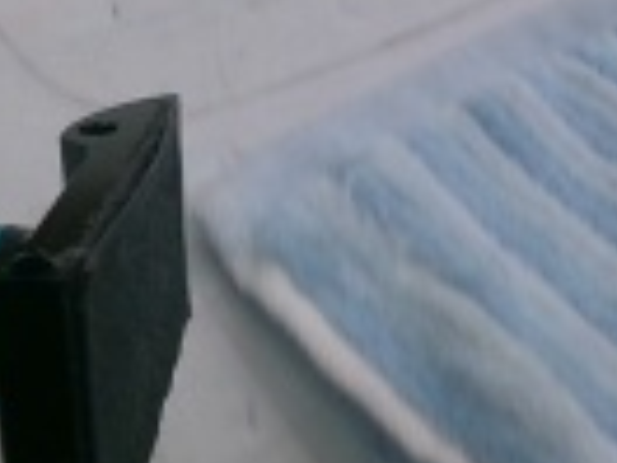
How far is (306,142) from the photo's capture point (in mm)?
188

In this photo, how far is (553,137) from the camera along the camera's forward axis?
20.7 cm

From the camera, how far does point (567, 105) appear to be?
0.21 m

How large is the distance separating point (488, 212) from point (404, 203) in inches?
0.66

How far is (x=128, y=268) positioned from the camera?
8.1 cm

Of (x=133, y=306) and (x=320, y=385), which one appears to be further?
(x=320, y=385)

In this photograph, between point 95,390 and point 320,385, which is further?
point 320,385

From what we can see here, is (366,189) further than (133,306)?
Yes

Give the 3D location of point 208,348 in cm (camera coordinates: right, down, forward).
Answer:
(-1.5, 1.8, 16.0)

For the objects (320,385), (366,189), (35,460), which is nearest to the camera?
(35,460)

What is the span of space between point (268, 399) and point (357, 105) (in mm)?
66

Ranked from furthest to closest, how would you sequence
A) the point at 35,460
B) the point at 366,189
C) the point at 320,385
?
1. the point at 366,189
2. the point at 320,385
3. the point at 35,460

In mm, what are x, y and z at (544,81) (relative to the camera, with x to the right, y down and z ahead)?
(51, -32, 216)

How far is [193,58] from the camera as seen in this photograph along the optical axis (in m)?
0.19

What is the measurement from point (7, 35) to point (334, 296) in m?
0.08

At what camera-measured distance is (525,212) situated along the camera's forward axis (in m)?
0.19

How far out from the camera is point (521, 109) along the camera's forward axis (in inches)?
8.22

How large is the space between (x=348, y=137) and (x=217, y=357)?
5.3 centimetres

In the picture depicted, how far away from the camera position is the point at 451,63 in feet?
0.69

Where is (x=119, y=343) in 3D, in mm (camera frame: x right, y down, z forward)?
(-14, 8, 79)

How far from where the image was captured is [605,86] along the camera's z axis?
0.725 feet

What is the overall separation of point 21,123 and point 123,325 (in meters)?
0.10
